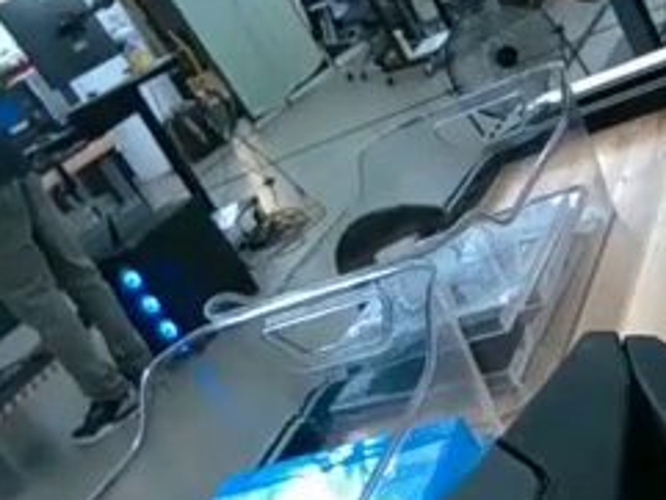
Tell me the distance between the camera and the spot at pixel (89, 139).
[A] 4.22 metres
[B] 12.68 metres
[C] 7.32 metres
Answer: A
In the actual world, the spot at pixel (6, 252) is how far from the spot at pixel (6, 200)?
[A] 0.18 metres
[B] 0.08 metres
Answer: A
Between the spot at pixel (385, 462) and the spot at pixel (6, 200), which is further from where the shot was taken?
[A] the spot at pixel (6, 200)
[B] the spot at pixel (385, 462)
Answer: A
